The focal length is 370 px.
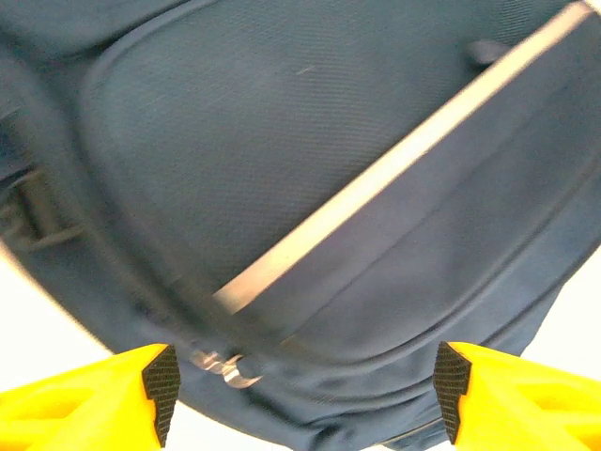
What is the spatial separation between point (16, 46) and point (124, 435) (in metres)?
0.157

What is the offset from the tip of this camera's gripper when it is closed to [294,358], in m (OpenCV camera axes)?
(-0.004, 0.016, 0.045)

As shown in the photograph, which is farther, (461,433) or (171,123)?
(171,123)

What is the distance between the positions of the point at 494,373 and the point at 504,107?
0.473 ft

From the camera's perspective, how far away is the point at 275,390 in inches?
5.82

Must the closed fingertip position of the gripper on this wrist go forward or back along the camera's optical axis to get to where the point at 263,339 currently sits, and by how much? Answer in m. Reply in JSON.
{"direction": "forward", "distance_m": 0.042}

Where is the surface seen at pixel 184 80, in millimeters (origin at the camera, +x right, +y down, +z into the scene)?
(-50, -61, 156)

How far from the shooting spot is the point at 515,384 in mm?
68

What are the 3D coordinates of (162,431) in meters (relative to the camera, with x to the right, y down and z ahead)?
(-0.032, 0.049, 0.086)

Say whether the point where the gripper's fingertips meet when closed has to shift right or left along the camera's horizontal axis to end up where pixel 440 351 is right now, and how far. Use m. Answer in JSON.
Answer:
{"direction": "right", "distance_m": 0.033}

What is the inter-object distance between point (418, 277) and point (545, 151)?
0.092m

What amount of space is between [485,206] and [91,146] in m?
0.168

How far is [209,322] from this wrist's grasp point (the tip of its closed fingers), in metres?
0.056

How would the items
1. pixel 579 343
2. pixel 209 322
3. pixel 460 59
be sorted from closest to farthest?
pixel 209 322 → pixel 460 59 → pixel 579 343

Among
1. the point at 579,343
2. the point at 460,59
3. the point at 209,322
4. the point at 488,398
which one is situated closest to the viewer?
the point at 488,398

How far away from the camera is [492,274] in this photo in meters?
0.162

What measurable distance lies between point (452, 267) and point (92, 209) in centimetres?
14.7

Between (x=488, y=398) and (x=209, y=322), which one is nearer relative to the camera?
(x=488, y=398)

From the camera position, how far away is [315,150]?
0.158 meters

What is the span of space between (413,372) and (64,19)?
0.209 m

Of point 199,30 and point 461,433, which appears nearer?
point 461,433

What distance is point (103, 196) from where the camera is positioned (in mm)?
139

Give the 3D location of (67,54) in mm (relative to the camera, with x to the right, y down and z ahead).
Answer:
(-98, -70, 152)

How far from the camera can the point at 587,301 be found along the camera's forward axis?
0.356 metres

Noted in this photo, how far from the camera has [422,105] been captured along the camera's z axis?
0.177 metres

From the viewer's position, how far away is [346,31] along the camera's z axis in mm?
182

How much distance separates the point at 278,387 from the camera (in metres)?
0.146
